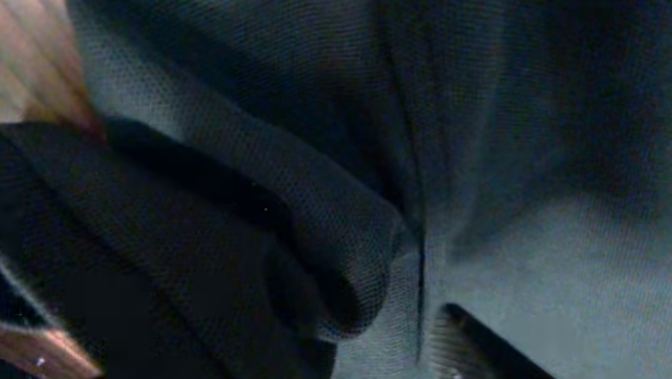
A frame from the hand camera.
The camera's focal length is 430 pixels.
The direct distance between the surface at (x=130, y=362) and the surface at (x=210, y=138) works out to 0.037 m.
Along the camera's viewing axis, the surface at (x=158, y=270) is 0.069 m out.
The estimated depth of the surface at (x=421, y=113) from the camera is 0.087 m.
